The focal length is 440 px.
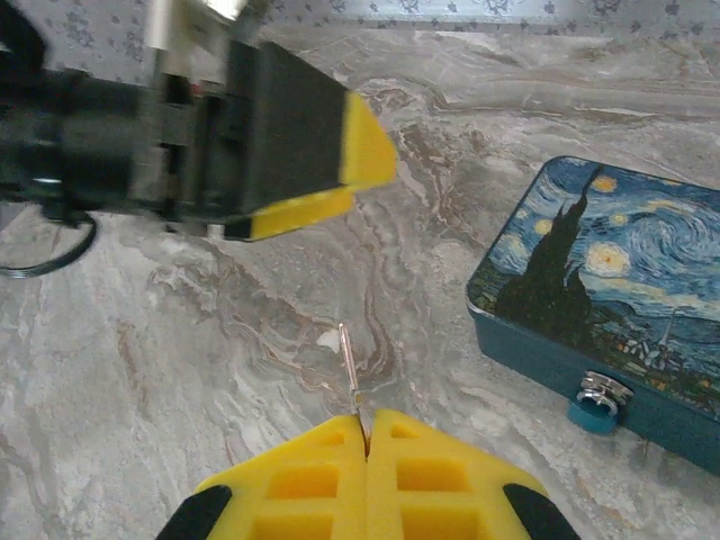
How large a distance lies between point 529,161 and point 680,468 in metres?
0.258

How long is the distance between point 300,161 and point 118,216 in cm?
46.2

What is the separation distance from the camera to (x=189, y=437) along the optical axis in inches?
13.43

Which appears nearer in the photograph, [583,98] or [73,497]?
[73,497]

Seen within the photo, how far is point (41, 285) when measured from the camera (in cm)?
49.8

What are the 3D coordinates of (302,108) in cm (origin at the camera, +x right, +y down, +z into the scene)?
(-2.1, -5.7, 15.3)

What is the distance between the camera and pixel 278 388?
342mm

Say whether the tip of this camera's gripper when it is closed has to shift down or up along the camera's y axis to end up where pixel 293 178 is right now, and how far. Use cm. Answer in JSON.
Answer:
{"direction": "up", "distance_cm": 6.7}

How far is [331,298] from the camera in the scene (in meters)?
0.374

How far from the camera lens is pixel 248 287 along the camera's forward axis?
0.407m

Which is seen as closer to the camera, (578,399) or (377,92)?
(578,399)

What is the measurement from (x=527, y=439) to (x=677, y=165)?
252 millimetres

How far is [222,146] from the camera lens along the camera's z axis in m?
0.154

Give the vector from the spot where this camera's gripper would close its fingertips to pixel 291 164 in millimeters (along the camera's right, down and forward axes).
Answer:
(-25, -72, 58)

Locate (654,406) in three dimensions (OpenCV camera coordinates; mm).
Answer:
(144, 67, 214)

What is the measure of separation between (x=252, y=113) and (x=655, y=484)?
28.2 centimetres

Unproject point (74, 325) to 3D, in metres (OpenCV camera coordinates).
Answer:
(-0.294, 0.057, 0.446)

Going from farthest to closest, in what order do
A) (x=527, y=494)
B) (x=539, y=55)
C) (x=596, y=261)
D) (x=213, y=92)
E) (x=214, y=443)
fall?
(x=539, y=55), (x=214, y=443), (x=596, y=261), (x=213, y=92), (x=527, y=494)

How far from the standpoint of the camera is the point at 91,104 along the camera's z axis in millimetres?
166

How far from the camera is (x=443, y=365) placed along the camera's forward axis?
31.5 cm

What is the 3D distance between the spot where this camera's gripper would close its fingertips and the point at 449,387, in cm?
22.5

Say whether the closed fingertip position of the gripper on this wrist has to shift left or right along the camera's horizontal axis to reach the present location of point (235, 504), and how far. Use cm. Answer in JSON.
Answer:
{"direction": "left", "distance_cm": 1.8}

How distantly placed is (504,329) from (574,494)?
0.346 feet

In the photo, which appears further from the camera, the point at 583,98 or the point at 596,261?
the point at 583,98

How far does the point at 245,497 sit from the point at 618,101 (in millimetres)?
462

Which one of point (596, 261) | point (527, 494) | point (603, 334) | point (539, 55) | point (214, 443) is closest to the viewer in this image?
point (527, 494)

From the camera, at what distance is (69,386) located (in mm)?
404
